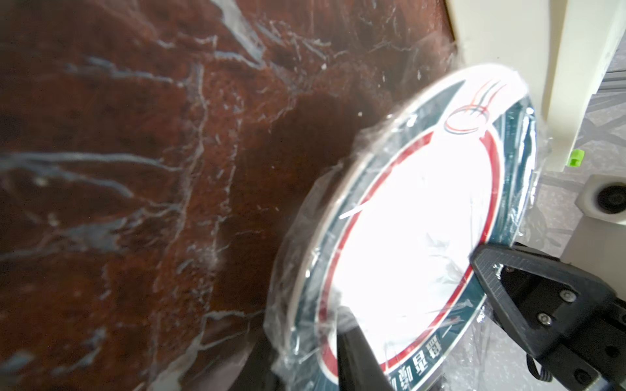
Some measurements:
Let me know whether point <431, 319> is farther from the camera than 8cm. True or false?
true
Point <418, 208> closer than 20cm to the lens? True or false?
true
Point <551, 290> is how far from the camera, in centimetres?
approximately 15.6cm
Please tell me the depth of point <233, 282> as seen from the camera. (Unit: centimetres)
approximately 8.2cm
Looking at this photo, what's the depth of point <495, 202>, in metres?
approximately 0.148m
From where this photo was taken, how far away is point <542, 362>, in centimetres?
approximately 15.2cm
